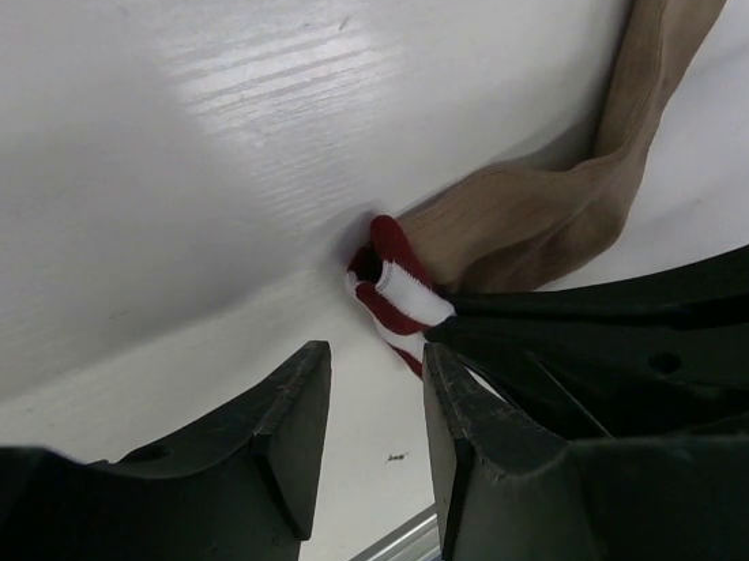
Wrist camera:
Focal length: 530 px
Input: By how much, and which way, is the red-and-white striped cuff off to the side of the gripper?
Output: 0.3 cm to the right
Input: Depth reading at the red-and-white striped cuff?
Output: 16.7 cm
